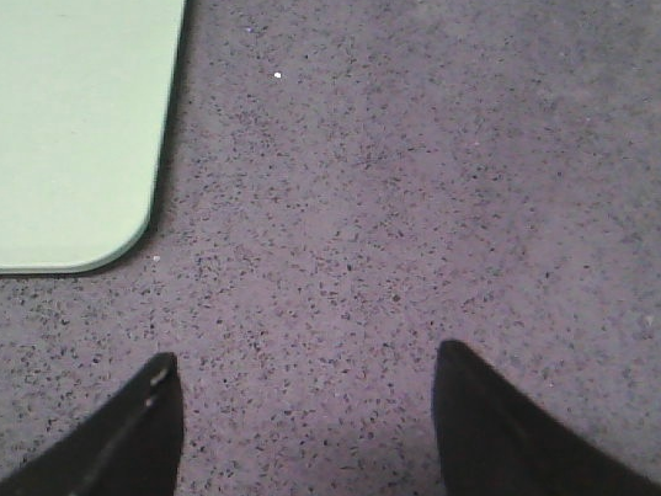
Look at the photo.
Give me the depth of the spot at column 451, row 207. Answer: 0.317m.
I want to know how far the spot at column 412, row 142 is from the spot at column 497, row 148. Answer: 0.047m.
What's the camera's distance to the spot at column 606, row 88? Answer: 0.369m.
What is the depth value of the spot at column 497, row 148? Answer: 0.341m.
